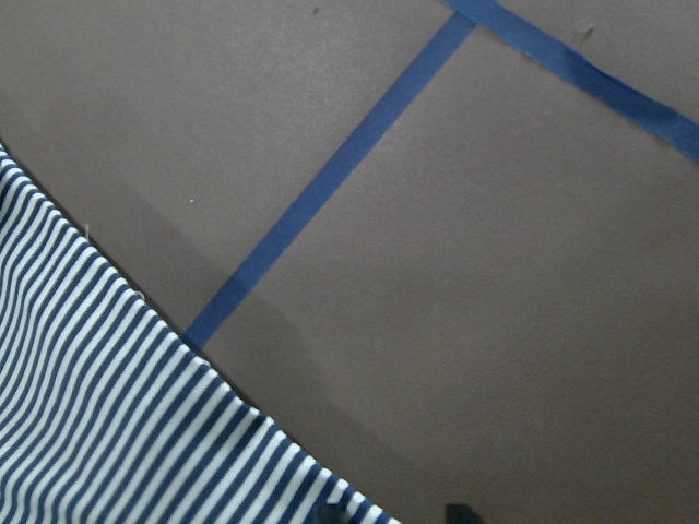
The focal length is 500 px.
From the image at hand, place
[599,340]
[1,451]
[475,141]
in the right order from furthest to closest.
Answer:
[1,451] > [475,141] > [599,340]

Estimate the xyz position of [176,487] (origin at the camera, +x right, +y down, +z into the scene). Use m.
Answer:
(-0.059, 0.076, 0.169)

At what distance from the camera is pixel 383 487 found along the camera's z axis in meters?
0.16

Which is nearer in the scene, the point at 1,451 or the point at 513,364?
the point at 513,364

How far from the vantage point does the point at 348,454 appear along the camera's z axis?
0.17 metres

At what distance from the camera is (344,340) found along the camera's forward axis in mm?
174

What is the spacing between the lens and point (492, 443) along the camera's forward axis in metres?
0.15

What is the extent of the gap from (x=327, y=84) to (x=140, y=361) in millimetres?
124

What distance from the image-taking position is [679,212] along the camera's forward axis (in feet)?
0.50

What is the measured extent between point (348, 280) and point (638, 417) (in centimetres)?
9.8

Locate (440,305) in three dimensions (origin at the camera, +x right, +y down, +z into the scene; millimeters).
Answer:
(30, 15, 167)

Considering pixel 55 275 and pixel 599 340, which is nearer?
pixel 599 340

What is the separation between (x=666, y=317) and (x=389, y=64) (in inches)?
4.94

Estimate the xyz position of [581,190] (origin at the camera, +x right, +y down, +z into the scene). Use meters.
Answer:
(0.073, -0.022, 0.161)

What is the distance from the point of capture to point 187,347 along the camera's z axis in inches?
7.06

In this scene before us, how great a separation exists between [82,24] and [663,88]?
0.804ft

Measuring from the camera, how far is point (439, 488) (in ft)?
0.52

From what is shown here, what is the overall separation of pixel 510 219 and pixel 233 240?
0.333ft

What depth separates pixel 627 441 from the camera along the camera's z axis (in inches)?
5.72

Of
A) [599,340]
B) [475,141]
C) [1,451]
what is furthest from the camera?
[1,451]

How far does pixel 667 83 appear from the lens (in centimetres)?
15.9

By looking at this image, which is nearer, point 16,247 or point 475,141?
point 475,141

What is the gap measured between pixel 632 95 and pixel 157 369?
0.18 metres
